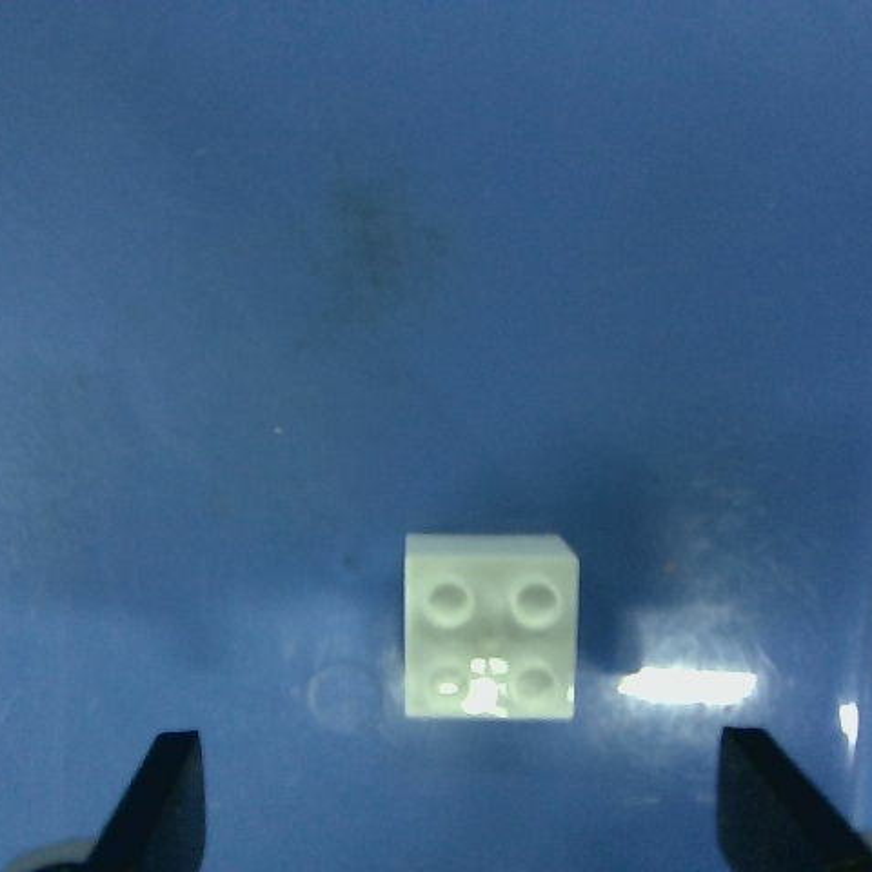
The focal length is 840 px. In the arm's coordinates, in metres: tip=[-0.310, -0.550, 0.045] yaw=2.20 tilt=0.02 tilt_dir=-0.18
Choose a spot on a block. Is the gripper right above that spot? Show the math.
Block: pixel (493, 600)
Where the gripper would land: (462, 727)
Gap right in the image ≈ 0.005 m
Gap up in the image ≈ 0.024 m
Image right, in the arm's axes = (cos(yaw), sin(yaw)) = (cos(2.20), sin(2.20)) = (-0.589, 0.808)
Image up, in the arm's axes = (-sin(yaw), cos(yaw)) = (-0.808, -0.589)
Move = gap right × image right + gap up × image up = 0.005 × (-0.589, 0.808) + 0.024 × (-0.808, -0.589) = (-0.022, -0.010) m
Target = tip + move = (-0.310, -0.550) + (-0.022, -0.010) = (-0.332, -0.560) m
Length of the move = √((-0.022)² + (-0.010)²) = 0.024 m
Lined up (within 0.02 m)? 0.024 ≥ 0.02, so no
